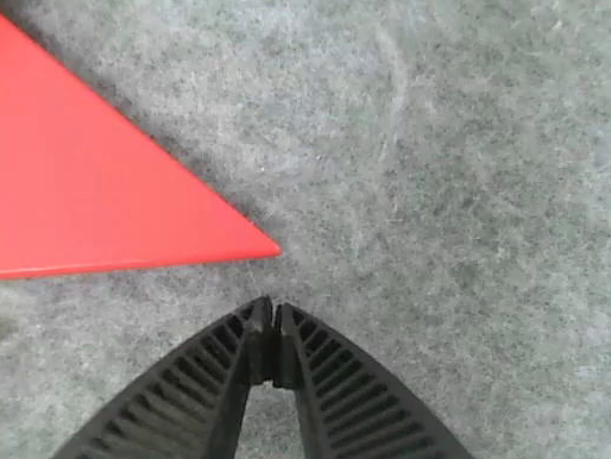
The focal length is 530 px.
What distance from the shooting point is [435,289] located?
14.2 cm

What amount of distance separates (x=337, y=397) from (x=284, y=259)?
4.9 cm

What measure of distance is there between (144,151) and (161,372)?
55mm

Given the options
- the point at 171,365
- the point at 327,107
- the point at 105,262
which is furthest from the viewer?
the point at 327,107

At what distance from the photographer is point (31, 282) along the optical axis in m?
0.131

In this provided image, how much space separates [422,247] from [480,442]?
53mm

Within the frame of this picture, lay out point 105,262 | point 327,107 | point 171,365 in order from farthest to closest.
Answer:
1. point 327,107
2. point 105,262
3. point 171,365

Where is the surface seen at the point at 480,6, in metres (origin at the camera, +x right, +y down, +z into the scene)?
(0.050, -0.063, 0.152)

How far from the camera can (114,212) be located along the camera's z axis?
125 mm

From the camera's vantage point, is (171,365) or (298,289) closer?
(171,365)

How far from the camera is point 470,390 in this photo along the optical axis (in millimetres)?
141

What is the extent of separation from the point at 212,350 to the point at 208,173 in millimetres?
49

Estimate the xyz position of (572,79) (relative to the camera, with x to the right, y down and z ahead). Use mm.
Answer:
(77, -43, 153)

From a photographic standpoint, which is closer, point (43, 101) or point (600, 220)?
point (43, 101)

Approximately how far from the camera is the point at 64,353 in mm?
130

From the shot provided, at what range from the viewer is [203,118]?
14.1 cm

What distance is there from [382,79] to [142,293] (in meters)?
0.085

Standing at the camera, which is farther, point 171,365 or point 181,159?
point 181,159

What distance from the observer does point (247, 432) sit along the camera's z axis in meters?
0.132

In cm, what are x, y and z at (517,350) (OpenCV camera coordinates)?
(5.7, 3.2, 14.3)

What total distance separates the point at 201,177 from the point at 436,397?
8.4 centimetres

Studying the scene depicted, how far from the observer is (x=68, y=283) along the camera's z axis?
132 millimetres

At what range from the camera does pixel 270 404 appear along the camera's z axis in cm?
13.4
